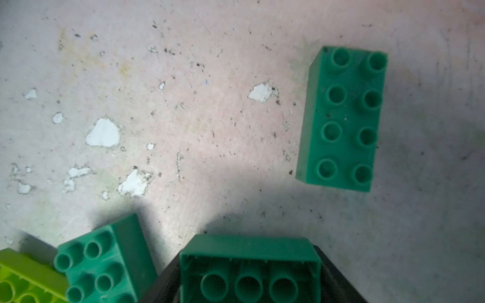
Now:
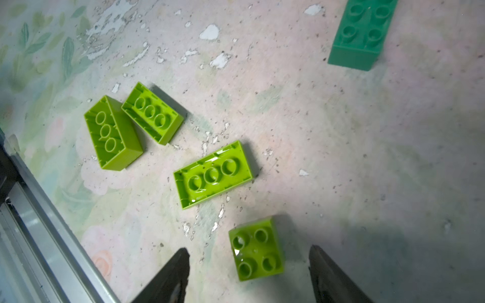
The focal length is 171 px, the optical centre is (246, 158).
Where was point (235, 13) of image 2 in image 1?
[139, 97]
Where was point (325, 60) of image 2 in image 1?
[292, 173]
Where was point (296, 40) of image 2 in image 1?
[247, 143]
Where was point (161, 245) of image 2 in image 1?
out of view
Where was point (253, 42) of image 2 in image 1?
[182, 149]
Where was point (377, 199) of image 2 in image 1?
out of view
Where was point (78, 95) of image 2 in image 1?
out of view
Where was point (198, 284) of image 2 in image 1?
out of view
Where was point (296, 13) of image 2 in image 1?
[237, 98]
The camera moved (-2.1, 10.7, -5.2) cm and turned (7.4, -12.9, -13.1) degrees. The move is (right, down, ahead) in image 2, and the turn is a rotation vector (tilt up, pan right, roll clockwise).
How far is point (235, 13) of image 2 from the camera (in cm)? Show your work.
In image 1: (139, 97)
Lens distortion: small, but non-square pixels can throw off triangulation
Depth ≈ 17.4 cm
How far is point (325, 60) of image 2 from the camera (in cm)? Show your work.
In image 1: (292, 173)
Lens distortion: small, but non-square pixels can throw off triangulation
Depth ≈ 14.4 cm
